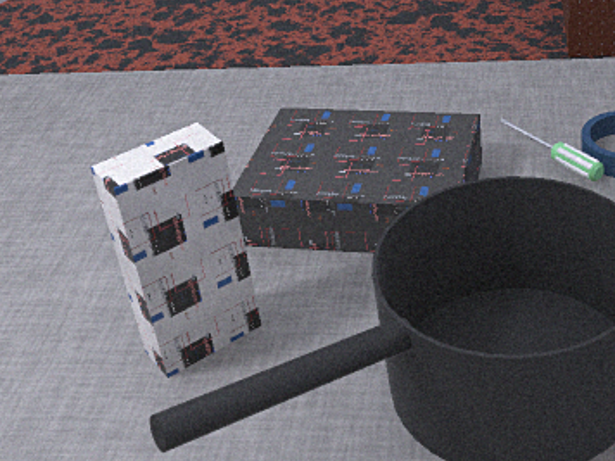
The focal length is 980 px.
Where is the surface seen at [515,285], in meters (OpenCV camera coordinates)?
(0.176, 0.048, 0.823)

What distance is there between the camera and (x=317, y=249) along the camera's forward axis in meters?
0.911

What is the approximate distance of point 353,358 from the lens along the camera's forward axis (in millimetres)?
628

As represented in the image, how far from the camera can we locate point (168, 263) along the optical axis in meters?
0.758

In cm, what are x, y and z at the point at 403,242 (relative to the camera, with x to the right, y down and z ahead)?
(7.4, 1.0, 75.5)

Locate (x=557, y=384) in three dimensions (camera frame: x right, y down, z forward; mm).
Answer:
(159, 99, 623)

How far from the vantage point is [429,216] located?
76.6cm

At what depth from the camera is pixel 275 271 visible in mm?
897

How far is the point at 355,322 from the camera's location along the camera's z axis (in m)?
0.828

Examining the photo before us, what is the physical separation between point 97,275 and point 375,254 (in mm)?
322

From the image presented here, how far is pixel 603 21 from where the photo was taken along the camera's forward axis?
251.4 centimetres

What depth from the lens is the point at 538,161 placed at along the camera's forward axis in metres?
0.977

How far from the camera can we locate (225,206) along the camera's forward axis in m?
0.763
